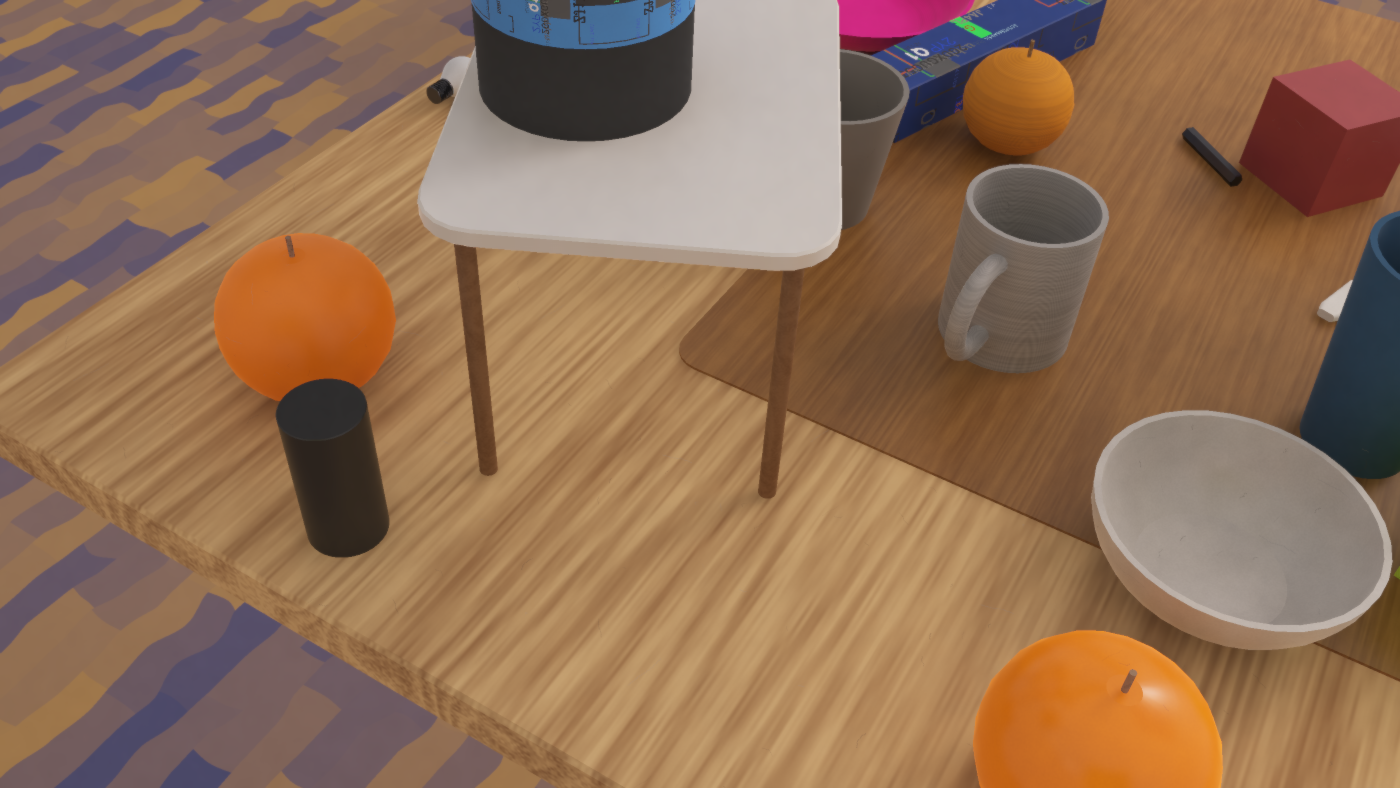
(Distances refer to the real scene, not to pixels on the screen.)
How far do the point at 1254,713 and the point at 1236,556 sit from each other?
0.248ft

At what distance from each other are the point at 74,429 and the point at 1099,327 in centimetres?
50.2

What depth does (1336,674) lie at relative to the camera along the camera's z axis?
1.701ft

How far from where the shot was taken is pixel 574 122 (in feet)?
1.620

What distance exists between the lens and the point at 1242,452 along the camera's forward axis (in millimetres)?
565

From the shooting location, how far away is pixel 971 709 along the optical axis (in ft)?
1.638

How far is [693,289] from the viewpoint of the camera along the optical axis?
0.675 meters

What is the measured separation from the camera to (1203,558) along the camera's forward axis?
552 millimetres

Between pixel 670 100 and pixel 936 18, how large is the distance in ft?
1.420

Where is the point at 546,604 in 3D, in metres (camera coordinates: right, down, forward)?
(-0.063, 0.086, 0.526)

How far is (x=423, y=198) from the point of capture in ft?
1.538

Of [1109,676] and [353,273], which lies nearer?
[1109,676]

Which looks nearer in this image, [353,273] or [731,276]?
[353,273]

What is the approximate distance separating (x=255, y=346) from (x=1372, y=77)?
635 mm

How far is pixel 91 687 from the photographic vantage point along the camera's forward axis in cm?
141.2

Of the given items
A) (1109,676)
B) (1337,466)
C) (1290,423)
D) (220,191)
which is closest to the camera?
(1109,676)

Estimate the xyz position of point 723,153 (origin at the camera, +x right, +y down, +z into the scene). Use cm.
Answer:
(0.9, -9.4, 49.8)
